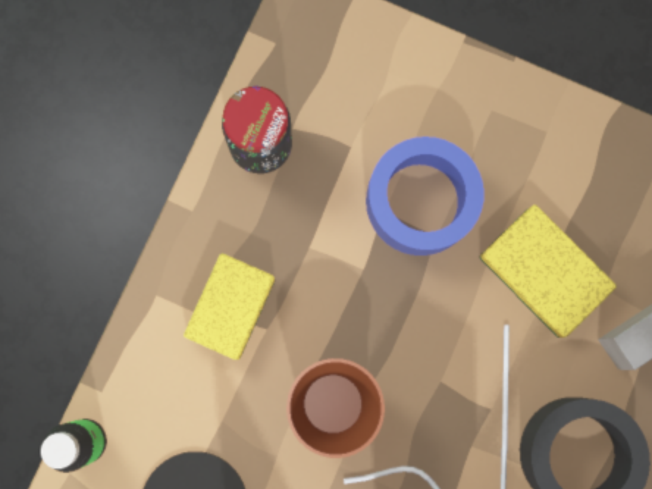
[request] Not the pixel distance, the real one: how far is the sponge seen at (548, 272) from pixel (77, 485) (metres)?
[reply] About 0.504 m.
[request] Out of pixel (16, 457) and the sponge seen at (548, 272), which is closer in?
[reply] The sponge seen at (548, 272).
[request] What is the depth value of pixel (539, 234) (metres)?
[reply] About 0.884 m.
[request] depth of pixel (77, 485)
(Unit: metres)
[reply] About 0.867 m.
[request] Which is closer to where the photo was taken from, the jar seen at (257, 129) or pixel (119, 53)?
[reply] The jar seen at (257, 129).
